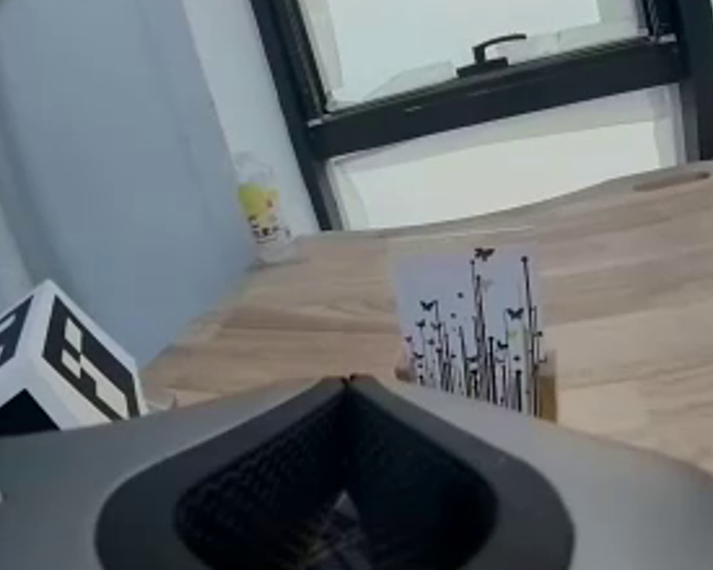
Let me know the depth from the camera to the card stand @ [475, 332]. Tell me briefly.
The camera is 249 mm from the card stand @ [475, 332].
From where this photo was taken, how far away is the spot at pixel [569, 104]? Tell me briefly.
Close to 738 mm.
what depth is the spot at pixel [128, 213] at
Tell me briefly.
The camera is 808 mm from the spot at pixel [128, 213].
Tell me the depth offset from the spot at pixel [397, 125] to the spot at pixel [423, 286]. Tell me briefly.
Around -591 mm, I think.
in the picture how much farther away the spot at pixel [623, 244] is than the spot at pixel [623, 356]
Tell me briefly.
Approximately 122 mm.
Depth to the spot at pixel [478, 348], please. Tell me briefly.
That's 251 mm.
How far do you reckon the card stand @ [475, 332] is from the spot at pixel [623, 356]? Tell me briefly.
The distance is about 144 mm.
